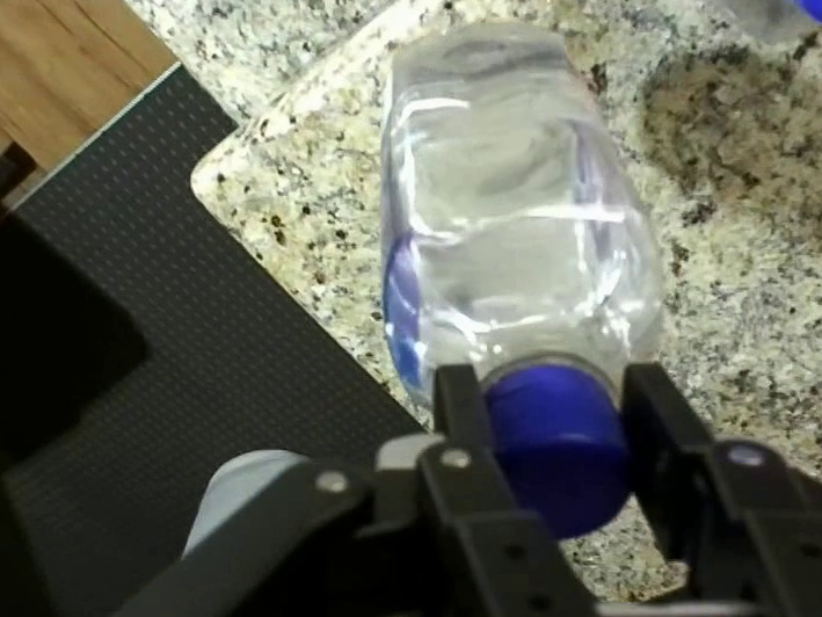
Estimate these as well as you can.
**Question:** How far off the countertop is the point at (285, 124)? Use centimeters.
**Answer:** 0.0

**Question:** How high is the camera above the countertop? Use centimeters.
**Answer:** 44.9

